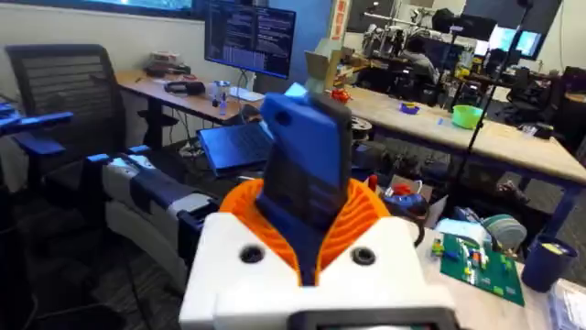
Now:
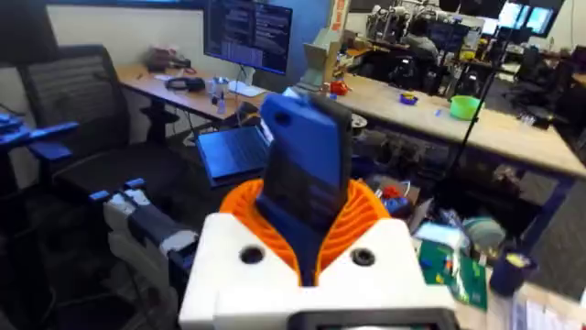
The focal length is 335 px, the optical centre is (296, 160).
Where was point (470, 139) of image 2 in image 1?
[474, 146]
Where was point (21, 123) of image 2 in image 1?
[13, 110]
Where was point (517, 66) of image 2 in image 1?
[509, 88]
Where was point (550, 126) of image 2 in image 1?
[552, 138]
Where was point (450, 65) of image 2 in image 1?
[446, 83]
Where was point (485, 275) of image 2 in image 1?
[516, 268]
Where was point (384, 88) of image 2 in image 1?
[384, 98]
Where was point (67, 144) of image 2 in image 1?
[60, 141]
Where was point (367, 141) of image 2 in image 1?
[367, 152]
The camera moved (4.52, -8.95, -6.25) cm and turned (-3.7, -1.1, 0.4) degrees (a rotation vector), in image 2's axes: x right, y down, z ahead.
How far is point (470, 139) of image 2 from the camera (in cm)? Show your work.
Match in image 1: (474, 146)
Lens distortion: small
With the camera's turn undone = (474, 146) rotated by (3.7, 1.1, -0.4) degrees = (483, 123)
Disparity in y = 123 - 139 = -16 px
Pixels from centre = 123 - 160 = -37 px
Depth = (focal length × move down - pixels from centre × move ahead) / disparity = (335 × (-8.95) - (-37) × (-6.25)) / (-16) = (-2998.25 - 231.25) / (-16) = -3229.5 / (-16) = 201.8 cm
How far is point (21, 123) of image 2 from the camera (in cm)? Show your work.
Match in image 1: (13, 110)
Lens distortion: small
With the camera's turn undone = (13, 110) rotated by (3.7, 1.1, -0.4) degrees = (20, 91)
Disparity in y = 91 - 123 = -32 px
Pixels from centre = 91 - 160 = -69 px
Depth = (focal length × move down - pixels from centre × move ahead) / disparity = (335 × (-8.95) - (-69) × (-6.25)) / (-32) = (-2998.25 - 431.25) / (-32) = -3429.5 / (-32) = 107.2 cm
